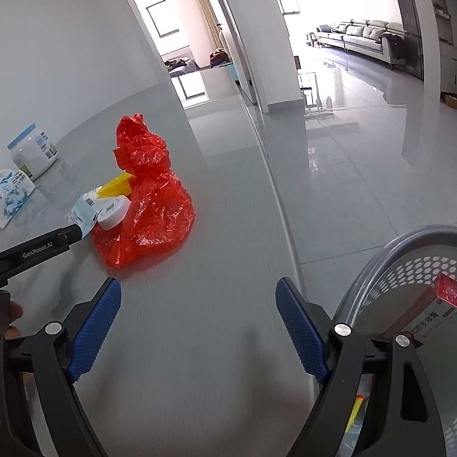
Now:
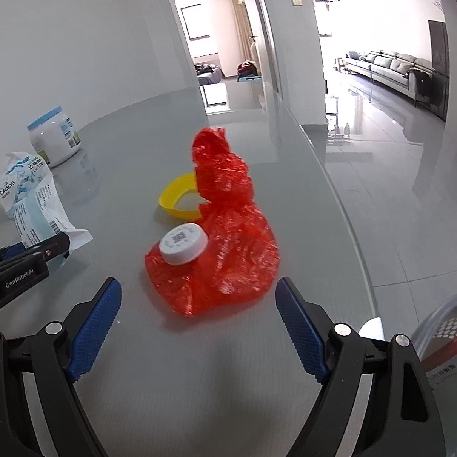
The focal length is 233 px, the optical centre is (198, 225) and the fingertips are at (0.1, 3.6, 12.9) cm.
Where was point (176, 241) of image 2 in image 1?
[107, 210]
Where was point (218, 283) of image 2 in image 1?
[135, 237]
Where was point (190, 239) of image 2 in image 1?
[115, 207]
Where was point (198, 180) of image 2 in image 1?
[119, 159]
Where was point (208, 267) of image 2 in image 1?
[128, 226]
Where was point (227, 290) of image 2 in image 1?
[144, 242]
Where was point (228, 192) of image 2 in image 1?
[143, 165]
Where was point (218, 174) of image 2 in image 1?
[133, 151]
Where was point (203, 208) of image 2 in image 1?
[131, 182]
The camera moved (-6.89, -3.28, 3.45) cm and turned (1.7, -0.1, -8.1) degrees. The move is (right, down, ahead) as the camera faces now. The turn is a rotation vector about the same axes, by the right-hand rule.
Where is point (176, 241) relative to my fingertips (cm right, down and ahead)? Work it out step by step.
Same point in image 1: (107, 210)
Lens distortion: too large to triangulate
Estimated depth ≈ 18.4 cm
Right of the camera = (x - centre x) × depth / focal length = (176 - 198) × 18.4 / 233 = -1.7 cm
Down from the camera = (y - centre y) × depth / focal length = (241 - 225) × 18.4 / 233 = 1.3 cm
Offset = (right, down, depth) - fingertips = (-1.7, 1.3, 18.4) - (0.1, 3.6, 12.9) = (-1.8, -2.3, 5.5) cm
If I closed now, would that point be between the fingertips? no
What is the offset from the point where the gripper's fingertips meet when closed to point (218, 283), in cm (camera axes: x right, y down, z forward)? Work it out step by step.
Same point in image 1: (135, 237)
Lens distortion: small
Without the rotation = (135, 237) rotated by (-1.7, 0.1, 8.1) degrees = (134, 235)
Shift in x = 134 - 218 = -84 px
Pixels from centre = 134 - 198 = -64 px
Depth = (focal length × move right - pixels from centre × move ahead) / shift = (233 × (-6.89) - (-64) × 3.45) / (-84) = (-1605.37 - (-220.8)) / (-84) = -1384.57 / (-84) = 16.5 cm
Right of the camera = (x - centre x) × depth / focal length = (218 - 198) × 16.5 / 233 = 1.4 cm
Down from the camera = (y - centre y) × depth / focal length = (283 - 225) × 16.5 / 233 = 4.1 cm
Offset = (right, down, depth) - fingertips = (1.4, 4.1, 16.5) - (0.1, 3.6, 12.9) = (1.3, 0.5, 3.6) cm
If I closed now, would that point be between the fingertips? no
